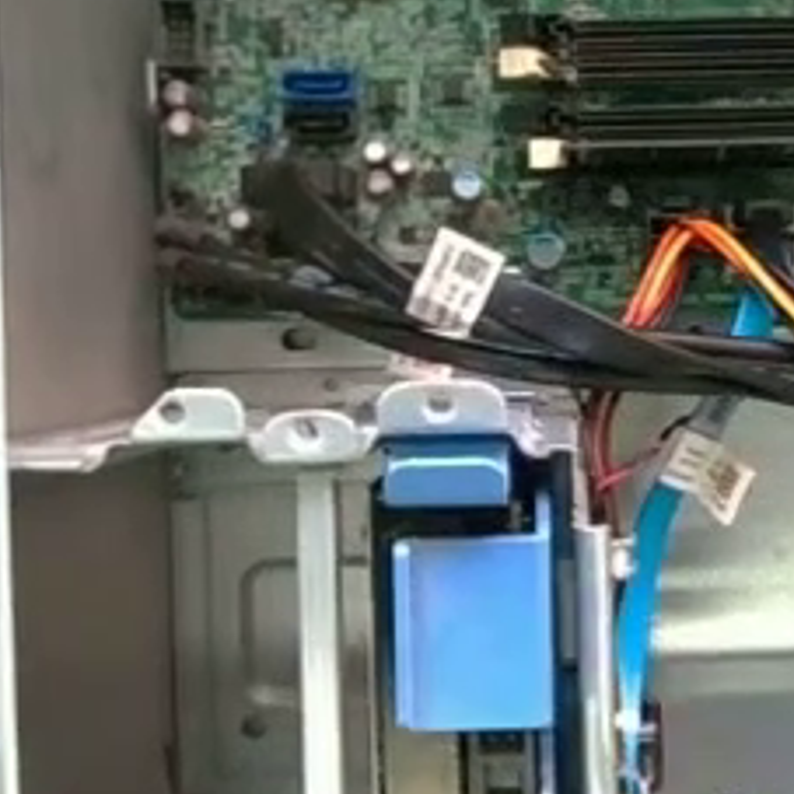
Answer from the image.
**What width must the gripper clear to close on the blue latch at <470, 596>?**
2.1 centimetres

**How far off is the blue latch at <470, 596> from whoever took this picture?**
18.8 centimetres

